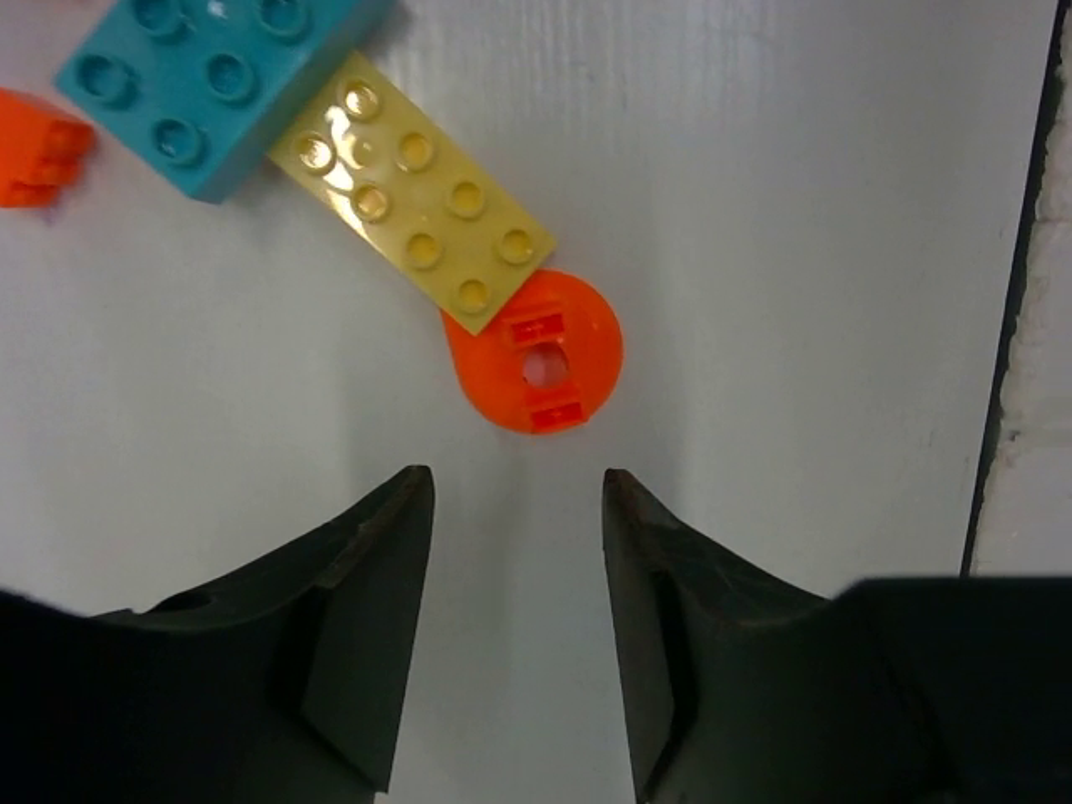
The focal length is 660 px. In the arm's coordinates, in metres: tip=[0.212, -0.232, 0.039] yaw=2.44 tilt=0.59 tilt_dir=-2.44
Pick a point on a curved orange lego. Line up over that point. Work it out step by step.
Curved orange lego: at (541, 367)
Going straight down, the gripper lands at: (506, 429)
Gap right in the picture: about 0.009 m
Gap up in the picture: about 0.018 m
Picture right, in the arm's axes = (cos(yaw), sin(yaw)) = (cos(2.44), sin(2.44)) = (-0.764, 0.645)
Picture up, in the arm's axes = (-sin(yaw), cos(yaw)) = (-0.645, -0.764)
Move = gap right * picture right + gap up * picture up = 0.009 * (-0.764, 0.645) + 0.018 * (-0.645, -0.764) = (-0.018, -0.008) m
Goal = tip + move = (0.212, -0.232) + (-0.018, -0.008) = (0.194, -0.240) m
Length of the move = sqrt((-0.018)^2 + (-0.008)^2) = 0.01970 m
Already lined up (within 0.02 m)? 0.01970 < 0.02, so yes
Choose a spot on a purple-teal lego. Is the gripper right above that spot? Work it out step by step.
Purple-teal lego: at (198, 82)
Going straight down, the gripper lands at: (506, 429)
Gap right in the picture: about -0.059 m
Gap up in the picture: about 0.084 m
Picture right, in the arm's axes = (cos(yaw), sin(yaw)) = (cos(2.44), sin(2.44)) = (-0.764, 0.645)
Picture up, in the arm's axes = (-sin(yaw), cos(yaw)) = (-0.645, -0.764)
Move = gap right * picture right + gap up * picture up = -0.059 * (-0.764, 0.645) + 0.084 * (-0.645, -0.764) = (-0.009, -0.102) m
Goal = tip + move = (0.212, -0.232) + (-0.009, -0.102) = (0.203, -0.334) m
Length of the move = sqrt((-0.009)^2 + (-0.102)^2) = 0.102 m
Lined up (within 0.02 m)? 0.102 >= 0.02, so no
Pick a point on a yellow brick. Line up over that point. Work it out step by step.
Yellow brick: at (362, 149)
Going straight down, the gripper lands at: (506, 429)
Gap right in the picture: about -0.031 m
Gap up in the picture: about 0.073 m
Picture right, in the arm's axes = (cos(yaw), sin(yaw)) = (cos(2.44), sin(2.44)) = (-0.764, 0.645)
Picture up, in the arm's axes = (-sin(yaw), cos(yaw)) = (-0.645, -0.764)
Move = gap right * picture right + gap up * picture up = -0.031 * (-0.764, 0.645) + 0.073 * (-0.645, -0.764) = (-0.023, -0.076) m
Goal = tip + move = (0.212, -0.232) + (-0.023, -0.076) = (0.189, -0.308) m
Length of the move = sqrt((-0.023)^2 + (-0.076)^2) = 0.079 m
Already lined up (within 0.02 m)? 0.079 >= 0.02, so no
